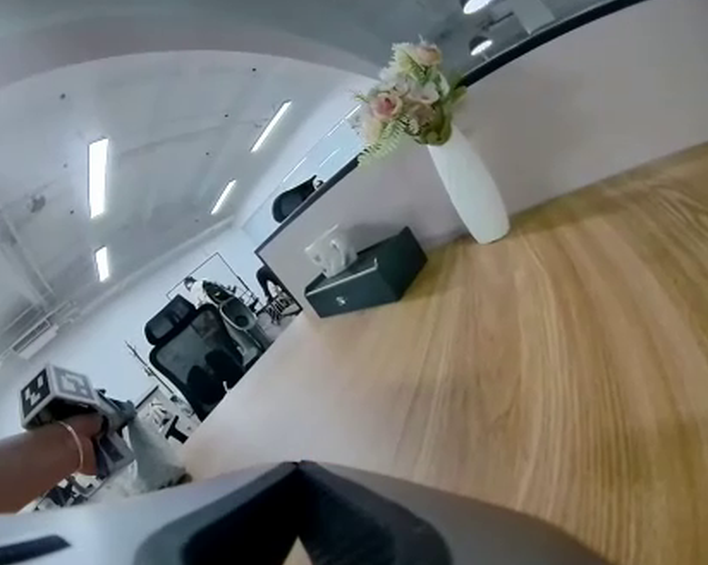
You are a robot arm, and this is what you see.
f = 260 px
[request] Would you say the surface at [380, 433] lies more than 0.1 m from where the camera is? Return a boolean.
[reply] true
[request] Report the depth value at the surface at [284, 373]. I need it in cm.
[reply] 44.8 cm
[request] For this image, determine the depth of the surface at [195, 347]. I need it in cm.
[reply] 122.0 cm
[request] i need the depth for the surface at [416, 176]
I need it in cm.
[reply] 50.1 cm
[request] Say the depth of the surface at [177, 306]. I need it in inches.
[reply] 49.2 in
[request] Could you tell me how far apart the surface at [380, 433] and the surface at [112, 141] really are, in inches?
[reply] 152.9 in
